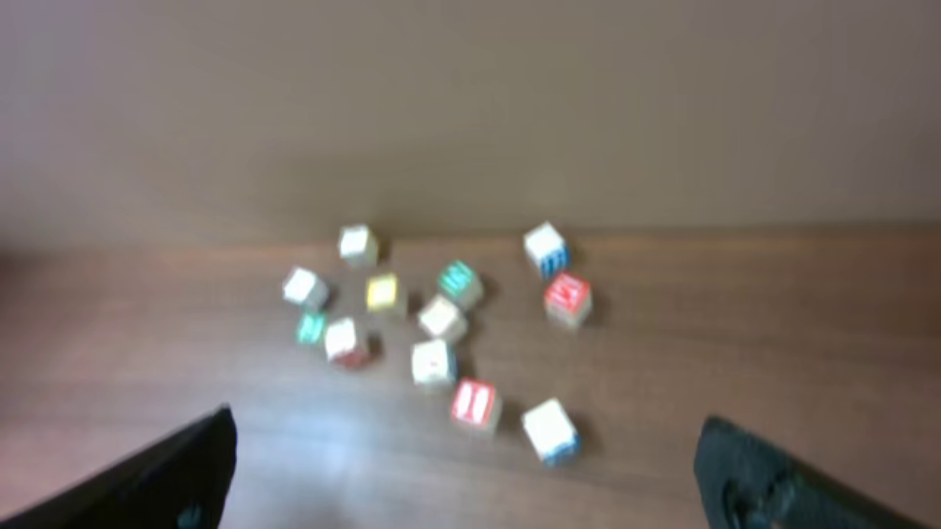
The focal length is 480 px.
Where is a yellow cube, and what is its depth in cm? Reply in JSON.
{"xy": [387, 296], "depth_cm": 46.6}
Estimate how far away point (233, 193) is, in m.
0.540
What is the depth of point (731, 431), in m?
0.084
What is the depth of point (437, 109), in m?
0.390
